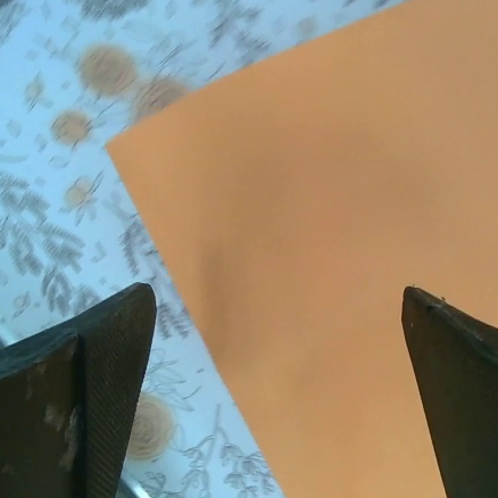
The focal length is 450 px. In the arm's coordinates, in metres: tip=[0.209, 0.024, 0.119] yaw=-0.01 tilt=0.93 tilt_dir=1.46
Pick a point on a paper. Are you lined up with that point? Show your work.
Paper: pixel (382, 183)
Where the gripper would land if it went straight down: (252, 280)
Error right in the picture ≈ 0.066 m
Error up in the picture ≈ 0.053 m
Picture right, in the arm's axes = (cos(yaw), sin(yaw)) = (cos(-0.01), sin(-0.01)) = (1.000, -0.010)
Picture up, in the arm's axes = (-sin(yaw), cos(yaw)) = (0.010, 1.000)
Move = error right · picture right + error up · picture up = 0.066 · (1.000, -0.010) + 0.053 · (0.010, 1.000) = (0.067, 0.052) m
New position = tip + move = (0.209, 0.024) + (0.067, 0.052) = (0.276, 0.076) m
Distance to move = √(0.067² + 0.052²) = 0.085 m
Lined up (within 0.02 m)? 0.085 ≥ 0.02, so no
